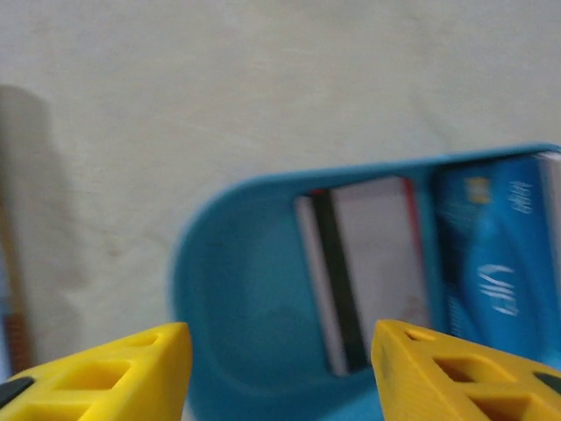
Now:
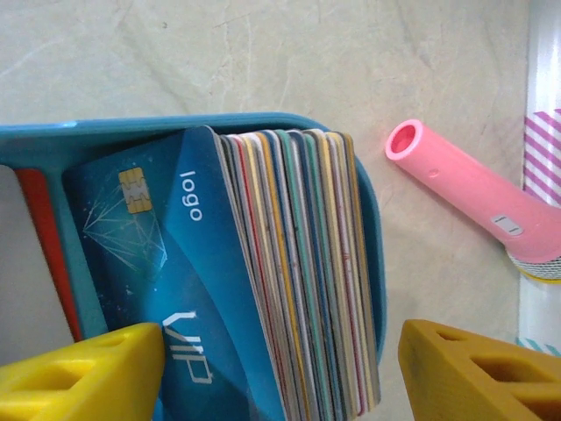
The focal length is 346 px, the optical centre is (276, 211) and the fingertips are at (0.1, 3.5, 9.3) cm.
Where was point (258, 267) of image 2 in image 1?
[558, 243]
